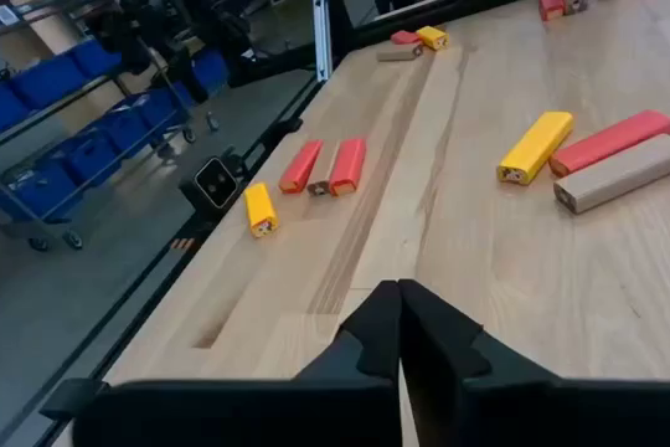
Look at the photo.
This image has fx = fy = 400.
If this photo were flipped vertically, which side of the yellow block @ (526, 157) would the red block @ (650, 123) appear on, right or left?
Right
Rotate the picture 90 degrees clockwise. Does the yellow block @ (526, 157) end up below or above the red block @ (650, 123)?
Above
